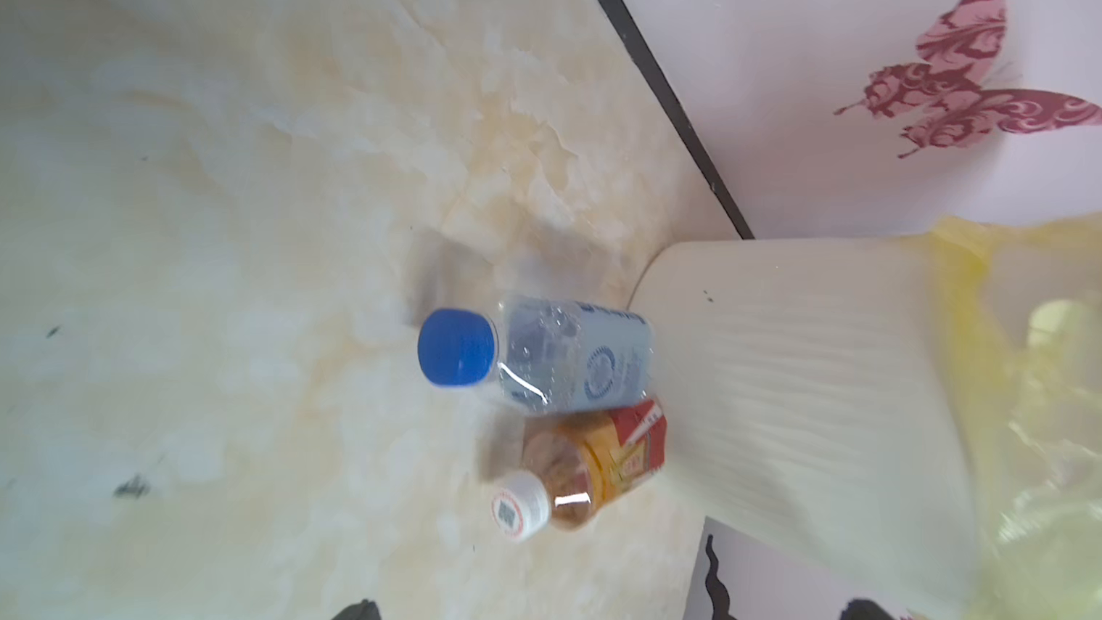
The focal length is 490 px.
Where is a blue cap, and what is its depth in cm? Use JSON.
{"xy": [455, 350], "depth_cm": 20.7}
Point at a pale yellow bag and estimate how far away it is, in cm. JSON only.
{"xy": [1070, 329], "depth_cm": 22.6}
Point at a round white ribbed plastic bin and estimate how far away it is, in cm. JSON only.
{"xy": [813, 446], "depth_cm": 29.3}
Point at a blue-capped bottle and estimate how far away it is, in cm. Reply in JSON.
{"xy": [562, 356], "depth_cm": 23.8}
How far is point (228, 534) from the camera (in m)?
0.179
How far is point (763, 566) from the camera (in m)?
0.648
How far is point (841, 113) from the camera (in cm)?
43.5
